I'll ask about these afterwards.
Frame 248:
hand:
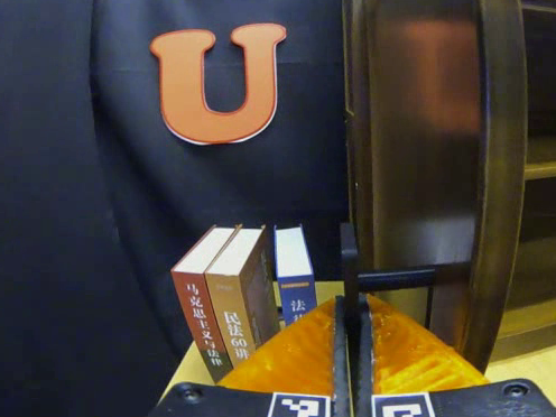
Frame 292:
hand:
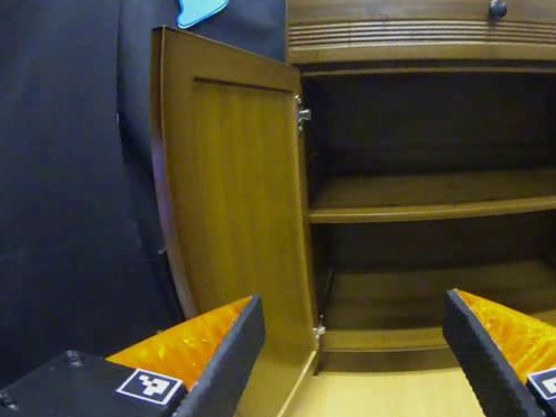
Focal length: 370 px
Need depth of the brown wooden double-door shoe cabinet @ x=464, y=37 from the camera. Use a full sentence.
From the viewpoint of this photo, the brown wooden double-door shoe cabinet @ x=464, y=37 is 358 mm away.
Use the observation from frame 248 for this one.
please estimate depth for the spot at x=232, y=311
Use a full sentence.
The camera's distance to the spot at x=232, y=311 comes out to 410 mm.
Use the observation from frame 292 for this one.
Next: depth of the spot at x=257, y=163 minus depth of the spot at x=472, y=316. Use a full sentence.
The extra depth of the spot at x=257, y=163 over the spot at x=472, y=316 is 232 mm.
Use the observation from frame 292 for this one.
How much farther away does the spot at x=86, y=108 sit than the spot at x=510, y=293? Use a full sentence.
How much farther the spot at x=86, y=108 is than the spot at x=510, y=293 from the camera: 167 mm.
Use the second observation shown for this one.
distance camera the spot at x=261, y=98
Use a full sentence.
The depth of the spot at x=261, y=98 is 348 mm.
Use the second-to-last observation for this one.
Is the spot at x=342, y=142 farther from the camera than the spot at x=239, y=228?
Yes.
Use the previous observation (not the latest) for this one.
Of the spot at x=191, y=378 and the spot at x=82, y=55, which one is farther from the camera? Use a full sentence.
Between the spot at x=82, y=55 and the spot at x=191, y=378, the more distant from the lens is the spot at x=82, y=55.
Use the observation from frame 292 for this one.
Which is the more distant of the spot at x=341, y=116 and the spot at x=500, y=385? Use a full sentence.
Measured from the camera, the farther of the spot at x=341, y=116 and the spot at x=500, y=385 is the spot at x=341, y=116.
